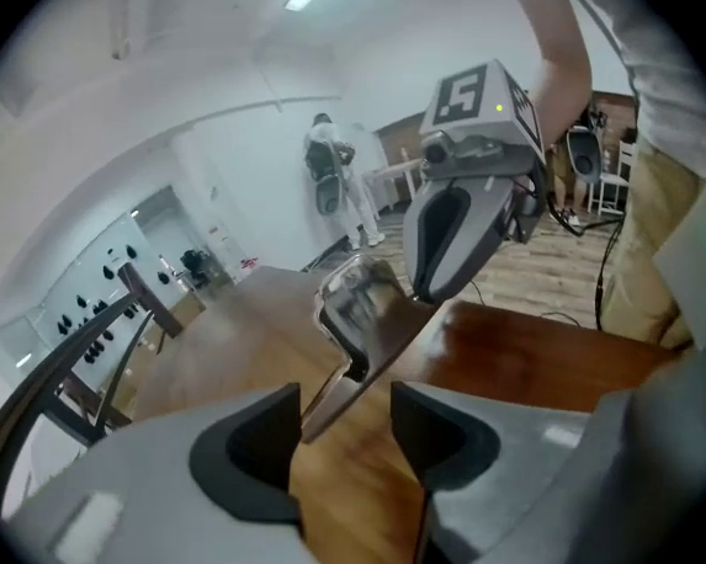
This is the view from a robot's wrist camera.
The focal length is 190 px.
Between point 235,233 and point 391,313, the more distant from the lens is point 235,233.
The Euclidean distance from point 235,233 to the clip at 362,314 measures 270cm.
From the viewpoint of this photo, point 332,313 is 10cm away.
